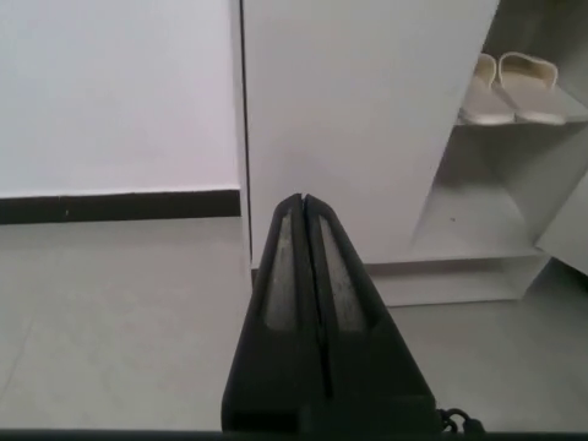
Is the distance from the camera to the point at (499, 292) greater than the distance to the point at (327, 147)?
yes
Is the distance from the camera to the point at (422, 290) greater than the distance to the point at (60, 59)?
yes
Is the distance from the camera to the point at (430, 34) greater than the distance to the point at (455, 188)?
no
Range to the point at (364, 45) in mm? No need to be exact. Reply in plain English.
Somewhere near 433 mm.
